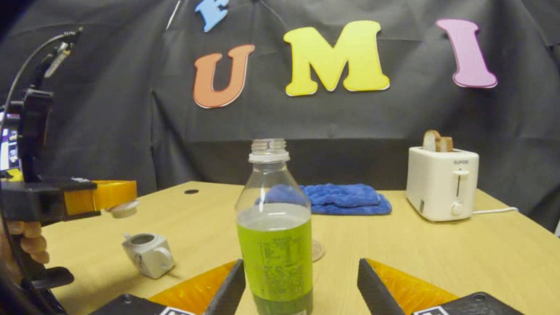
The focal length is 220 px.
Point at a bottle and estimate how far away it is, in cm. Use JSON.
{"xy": [274, 202], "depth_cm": 15.6}
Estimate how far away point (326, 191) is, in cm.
59.6
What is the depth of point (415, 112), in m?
0.601
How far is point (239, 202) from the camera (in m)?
0.164
